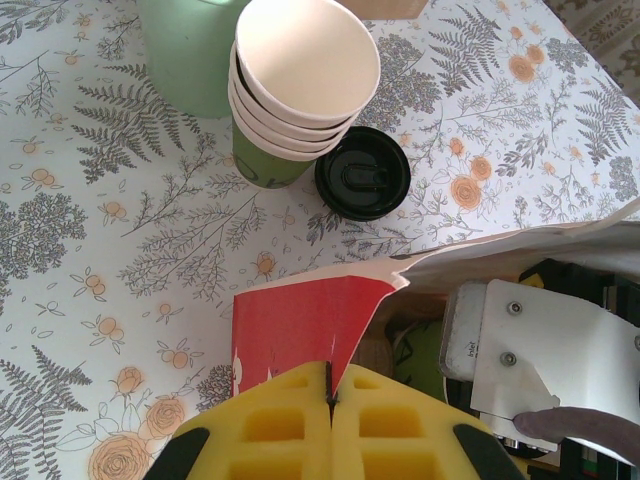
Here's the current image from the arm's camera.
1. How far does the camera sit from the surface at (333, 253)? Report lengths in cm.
around 37.2 centimeters
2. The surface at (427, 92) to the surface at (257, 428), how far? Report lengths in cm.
around 45.7 centimeters
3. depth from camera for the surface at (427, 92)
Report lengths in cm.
around 45.5 centimeters
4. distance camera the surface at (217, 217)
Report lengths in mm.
around 346 millimeters
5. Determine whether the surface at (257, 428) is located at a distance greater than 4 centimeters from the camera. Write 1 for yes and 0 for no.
1
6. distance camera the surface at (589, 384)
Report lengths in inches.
around 5.5 inches
